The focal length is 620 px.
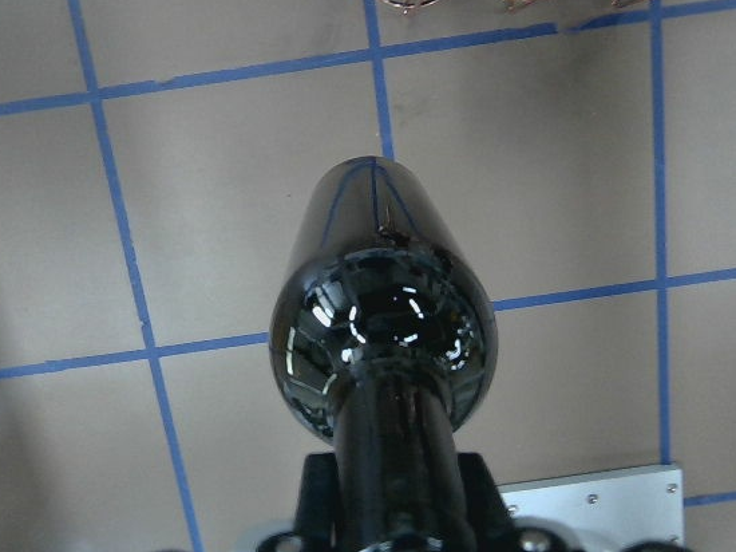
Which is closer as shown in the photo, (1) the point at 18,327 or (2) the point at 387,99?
(2) the point at 387,99

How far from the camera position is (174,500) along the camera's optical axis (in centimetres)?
62.6

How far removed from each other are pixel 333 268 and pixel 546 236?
426 millimetres

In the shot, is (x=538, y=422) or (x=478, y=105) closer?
(x=478, y=105)

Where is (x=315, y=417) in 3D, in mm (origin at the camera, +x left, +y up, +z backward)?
(15, -41, -179)

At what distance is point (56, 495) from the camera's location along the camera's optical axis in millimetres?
620

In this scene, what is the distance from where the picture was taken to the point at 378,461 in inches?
4.96

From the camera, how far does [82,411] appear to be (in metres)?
0.60

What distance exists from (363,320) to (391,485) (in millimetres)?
59

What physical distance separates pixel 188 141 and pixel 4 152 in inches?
6.38

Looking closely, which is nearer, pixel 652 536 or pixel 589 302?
pixel 589 302

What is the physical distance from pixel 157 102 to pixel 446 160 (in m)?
0.26

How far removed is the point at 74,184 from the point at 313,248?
425mm

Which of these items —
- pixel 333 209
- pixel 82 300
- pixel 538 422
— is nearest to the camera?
pixel 333 209

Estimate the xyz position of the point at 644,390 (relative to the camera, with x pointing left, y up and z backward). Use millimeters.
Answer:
(-267, -111, -614)

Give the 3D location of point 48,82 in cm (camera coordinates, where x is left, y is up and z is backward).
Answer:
(27.3, 16.5, -51.9)

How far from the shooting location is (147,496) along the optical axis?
2.048 ft

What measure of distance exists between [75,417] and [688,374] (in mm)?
595

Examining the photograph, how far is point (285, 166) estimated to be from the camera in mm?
545

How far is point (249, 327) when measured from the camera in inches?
22.91

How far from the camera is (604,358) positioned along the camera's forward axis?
1.979ft

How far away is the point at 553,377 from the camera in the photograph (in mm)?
606

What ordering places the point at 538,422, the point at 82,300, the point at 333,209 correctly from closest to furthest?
the point at 333,209 → the point at 82,300 → the point at 538,422
